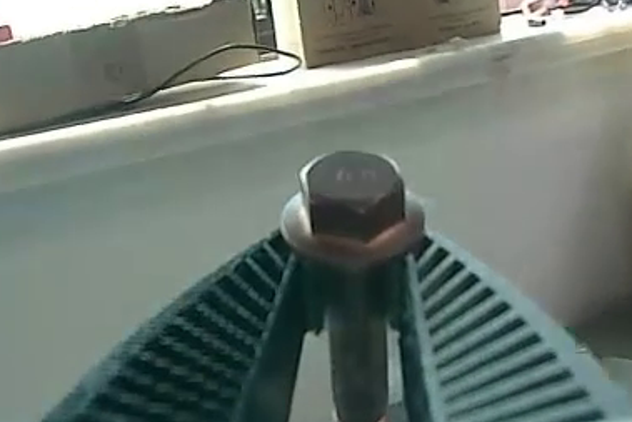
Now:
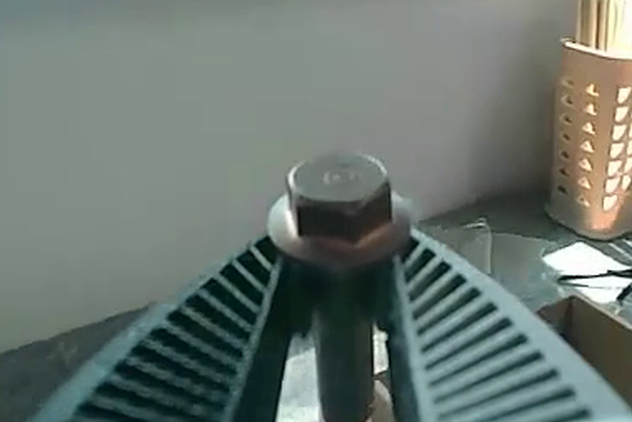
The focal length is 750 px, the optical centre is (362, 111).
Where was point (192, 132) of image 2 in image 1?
hidden
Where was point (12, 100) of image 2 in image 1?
[120, 286]
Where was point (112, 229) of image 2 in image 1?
hidden
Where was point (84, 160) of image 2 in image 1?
hidden
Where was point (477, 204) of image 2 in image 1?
[578, 323]
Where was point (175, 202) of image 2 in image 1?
hidden
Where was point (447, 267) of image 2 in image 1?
on the gripper
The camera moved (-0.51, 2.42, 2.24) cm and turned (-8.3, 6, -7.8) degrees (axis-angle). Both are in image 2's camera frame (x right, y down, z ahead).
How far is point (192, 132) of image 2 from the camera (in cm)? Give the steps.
In image 1: hidden, so can't triangulate
Depth ≈ 52.3 cm
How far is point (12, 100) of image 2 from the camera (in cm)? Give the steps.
In image 1: (120, 286)
Lens distortion: small
Corrected for the turn = (120, 286) rotated by (8.3, -6, 7.8) degrees = (21, 139)
Parallax in y = 139 - 100 = 39 px
Pixels from centre = 139 - 111 = 28 px
Depth = (focal length · move down - pixels from centre · move ahead) / parallax = (750 · 2.42 - 28 · 2.24) / 39 = (1815 - 62.72) / 39 = 1752.28 / 39 = 44.9 cm
